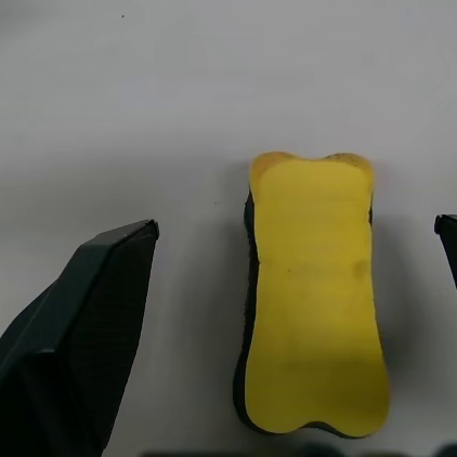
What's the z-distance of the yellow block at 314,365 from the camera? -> 91 mm
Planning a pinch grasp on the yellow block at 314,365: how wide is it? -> 27 mm
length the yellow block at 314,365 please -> 64 mm
